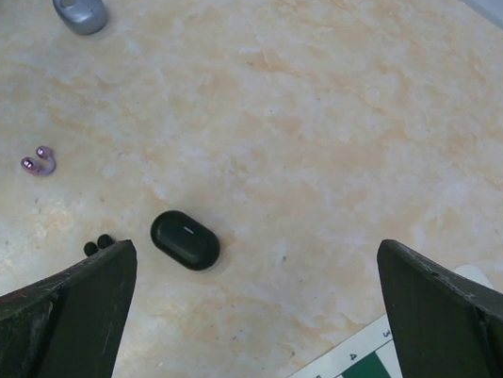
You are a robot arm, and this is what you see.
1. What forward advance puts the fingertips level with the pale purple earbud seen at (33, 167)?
18.8 cm
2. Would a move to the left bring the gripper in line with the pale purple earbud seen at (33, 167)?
yep
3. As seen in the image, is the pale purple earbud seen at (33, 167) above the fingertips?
yep
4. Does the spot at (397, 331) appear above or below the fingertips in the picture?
below
